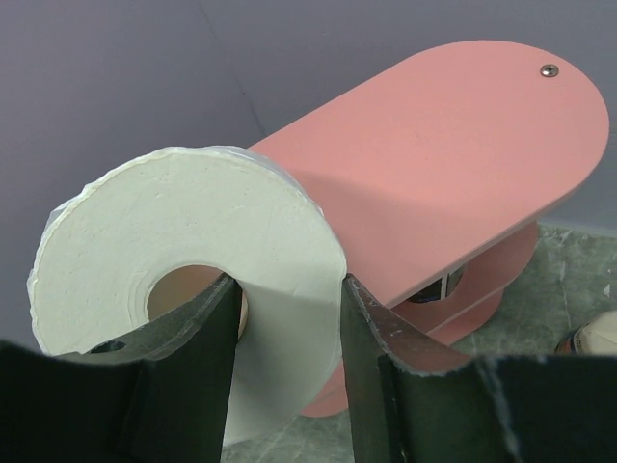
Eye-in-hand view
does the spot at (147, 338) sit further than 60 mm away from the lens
Yes

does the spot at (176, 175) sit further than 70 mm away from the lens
Yes

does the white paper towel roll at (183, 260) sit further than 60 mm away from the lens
Yes

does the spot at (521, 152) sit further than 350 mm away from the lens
No

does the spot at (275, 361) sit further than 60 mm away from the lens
Yes

